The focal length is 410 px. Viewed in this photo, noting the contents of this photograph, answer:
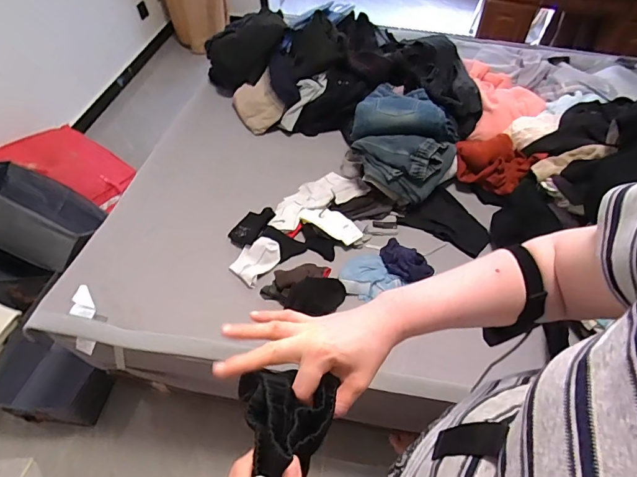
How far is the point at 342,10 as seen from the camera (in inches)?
63.02

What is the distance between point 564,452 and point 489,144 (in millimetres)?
1190

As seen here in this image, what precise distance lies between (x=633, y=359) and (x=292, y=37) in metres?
1.621

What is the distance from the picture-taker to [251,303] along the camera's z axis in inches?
44.10

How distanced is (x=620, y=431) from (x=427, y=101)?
1248mm

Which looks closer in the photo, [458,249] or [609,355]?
[609,355]

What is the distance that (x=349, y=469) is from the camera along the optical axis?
1349 mm

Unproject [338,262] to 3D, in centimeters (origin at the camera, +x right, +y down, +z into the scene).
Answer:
(6.2, 7.0, 120.2)

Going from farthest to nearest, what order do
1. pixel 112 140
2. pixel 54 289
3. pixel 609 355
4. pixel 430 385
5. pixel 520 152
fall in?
pixel 112 140 > pixel 520 152 > pixel 54 289 > pixel 430 385 > pixel 609 355

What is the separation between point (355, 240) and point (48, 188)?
1.360 meters

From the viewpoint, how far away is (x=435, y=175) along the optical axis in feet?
4.076

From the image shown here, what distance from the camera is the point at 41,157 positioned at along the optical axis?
72.88 inches

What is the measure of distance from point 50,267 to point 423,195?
4.419 ft

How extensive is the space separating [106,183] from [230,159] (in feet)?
2.721

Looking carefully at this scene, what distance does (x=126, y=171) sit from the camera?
6.919ft

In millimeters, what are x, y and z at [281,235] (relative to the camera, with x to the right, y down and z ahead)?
(-104, -10, 1236)

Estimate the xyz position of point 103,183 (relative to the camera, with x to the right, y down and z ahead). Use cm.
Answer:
(-98.1, -25.6, 200.0)

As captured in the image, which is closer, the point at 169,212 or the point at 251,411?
the point at 251,411

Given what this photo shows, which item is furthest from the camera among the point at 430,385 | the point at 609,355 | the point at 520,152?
the point at 520,152

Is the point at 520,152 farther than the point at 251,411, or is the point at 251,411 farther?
the point at 520,152

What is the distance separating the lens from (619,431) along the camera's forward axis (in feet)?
0.710

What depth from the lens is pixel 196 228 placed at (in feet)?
4.289

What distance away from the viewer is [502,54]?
168.3 centimetres
